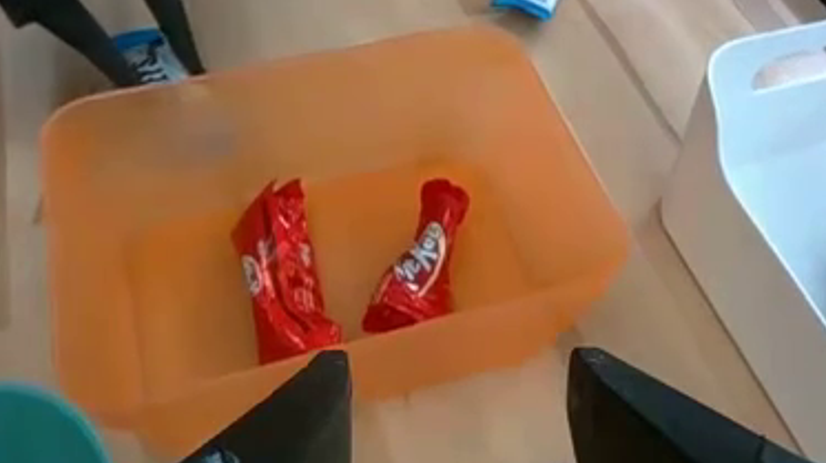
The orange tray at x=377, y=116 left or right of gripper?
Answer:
left
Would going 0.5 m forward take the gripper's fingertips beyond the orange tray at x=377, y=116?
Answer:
yes
